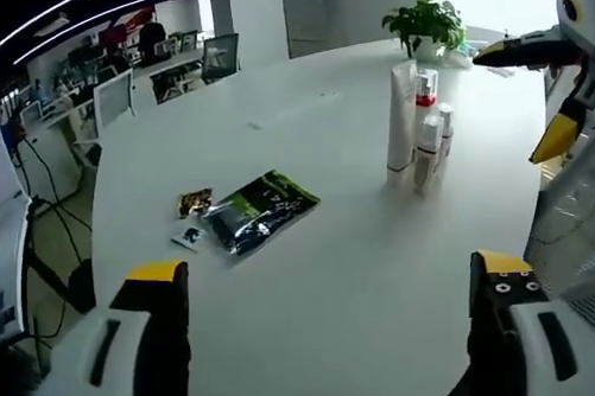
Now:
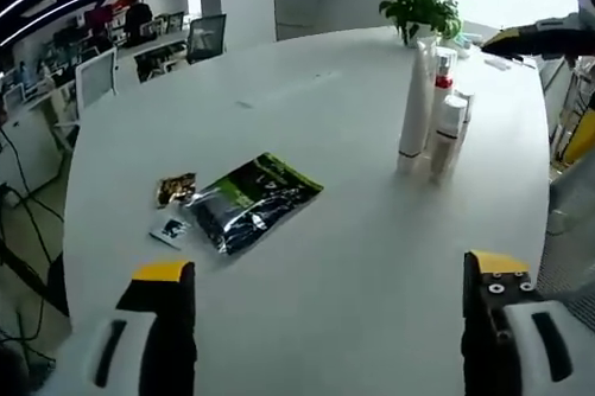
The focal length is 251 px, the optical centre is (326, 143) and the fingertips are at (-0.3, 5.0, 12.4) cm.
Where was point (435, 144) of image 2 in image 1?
[417, 158]
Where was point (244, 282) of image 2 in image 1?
[248, 278]
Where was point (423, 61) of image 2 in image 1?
[400, 84]
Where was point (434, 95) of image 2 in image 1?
[415, 114]
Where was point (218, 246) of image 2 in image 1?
[230, 249]
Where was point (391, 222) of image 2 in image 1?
[377, 229]
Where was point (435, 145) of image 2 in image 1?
[417, 160]
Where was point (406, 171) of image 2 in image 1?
[395, 183]
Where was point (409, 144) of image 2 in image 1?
[395, 159]
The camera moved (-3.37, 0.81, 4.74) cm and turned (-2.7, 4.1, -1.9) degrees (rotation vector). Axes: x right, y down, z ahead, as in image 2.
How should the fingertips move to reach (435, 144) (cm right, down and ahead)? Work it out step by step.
In image 1: (417, 158)
Lens distortion: too large to triangulate
Depth by eye ≈ 28.7 cm
Right of the camera ≈ 13.3 cm
Down from the camera ≈ 0.1 cm
Offset = (right, down, depth) - fingertips = (13.3, 0.1, 28.7) - (-0.3, 5.0, 12.4) = (13.6, -4.9, 16.3) cm
If I closed now, would that point be between the fingertips? no
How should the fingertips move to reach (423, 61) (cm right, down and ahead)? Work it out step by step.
In image 1: (400, 84)
Lens distortion: too large to triangulate
Depth by eye ≈ 24.7 cm
Right of the camera ≈ 10.5 cm
Down from the camera ≈ -8.9 cm
Offset = (right, down, depth) - fingertips = (10.5, -8.9, 24.7) - (-0.3, 5.0, 12.4) = (10.8, -13.9, 12.3) cm
If I closed now, would that point be between the fingertips? no
